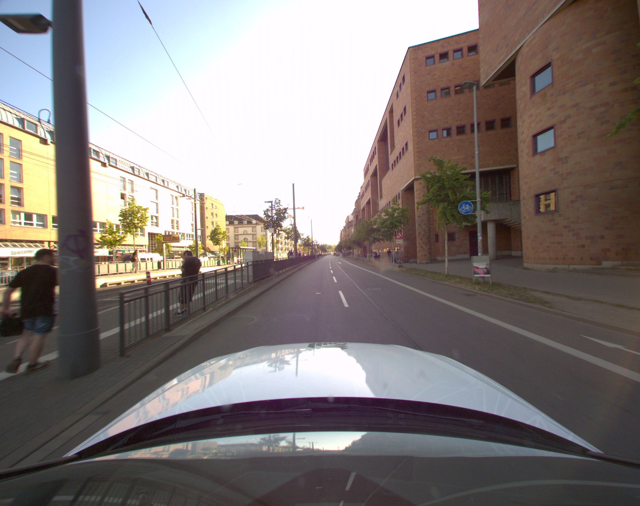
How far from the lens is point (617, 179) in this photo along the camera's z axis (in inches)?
426

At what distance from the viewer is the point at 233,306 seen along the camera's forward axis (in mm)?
6741

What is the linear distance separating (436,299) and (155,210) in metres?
60.2

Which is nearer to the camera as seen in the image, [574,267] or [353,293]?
[353,293]

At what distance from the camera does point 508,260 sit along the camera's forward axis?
19.1m

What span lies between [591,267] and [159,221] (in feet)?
202

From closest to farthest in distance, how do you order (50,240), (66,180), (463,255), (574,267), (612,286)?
(66,180), (612,286), (574,267), (463,255), (50,240)

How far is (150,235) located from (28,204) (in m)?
22.7

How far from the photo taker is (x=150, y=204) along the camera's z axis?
5061cm

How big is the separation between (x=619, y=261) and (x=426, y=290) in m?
9.39

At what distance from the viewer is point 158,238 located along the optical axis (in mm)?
42735

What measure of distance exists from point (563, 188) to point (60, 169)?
18081 millimetres

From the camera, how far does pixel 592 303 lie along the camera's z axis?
6.56 metres

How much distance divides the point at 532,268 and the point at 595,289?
6953 mm

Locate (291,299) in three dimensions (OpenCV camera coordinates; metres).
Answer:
(-1.11, 1.60, 8.11)

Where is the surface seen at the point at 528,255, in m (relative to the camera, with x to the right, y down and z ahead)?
(12.20, 0.25, 14.31)

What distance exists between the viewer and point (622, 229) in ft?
35.4

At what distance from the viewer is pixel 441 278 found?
12.8 metres

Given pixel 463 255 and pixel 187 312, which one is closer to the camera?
pixel 187 312

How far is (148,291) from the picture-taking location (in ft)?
13.3

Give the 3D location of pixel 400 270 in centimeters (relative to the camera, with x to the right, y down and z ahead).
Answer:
(619, 149, 1954)

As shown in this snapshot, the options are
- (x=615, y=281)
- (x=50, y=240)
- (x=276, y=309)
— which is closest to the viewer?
(x=276, y=309)

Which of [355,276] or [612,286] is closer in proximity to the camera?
[612,286]
